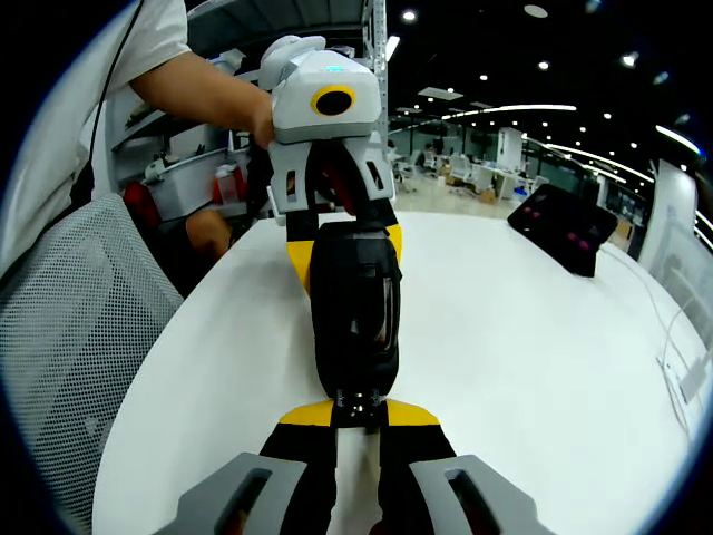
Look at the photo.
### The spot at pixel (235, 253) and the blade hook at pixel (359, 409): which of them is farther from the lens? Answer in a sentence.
Comparing how far the spot at pixel (235, 253) and the blade hook at pixel (359, 409) are from the camera, the farther is the spot at pixel (235, 253).

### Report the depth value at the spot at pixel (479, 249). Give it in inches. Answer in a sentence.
Relative to the camera, the spot at pixel (479, 249) sits at a depth of 12.2 in.

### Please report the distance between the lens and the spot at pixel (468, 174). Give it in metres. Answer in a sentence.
Measured from the camera, the spot at pixel (468, 174) is 3.684 m away.

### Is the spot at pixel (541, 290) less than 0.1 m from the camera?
No.

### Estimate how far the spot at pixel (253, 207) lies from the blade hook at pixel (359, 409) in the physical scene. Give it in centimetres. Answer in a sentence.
A straight line from the blade hook at pixel (359, 409) to the spot at pixel (253, 207) would be 98.6 cm long.

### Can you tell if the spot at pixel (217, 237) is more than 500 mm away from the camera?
Yes.

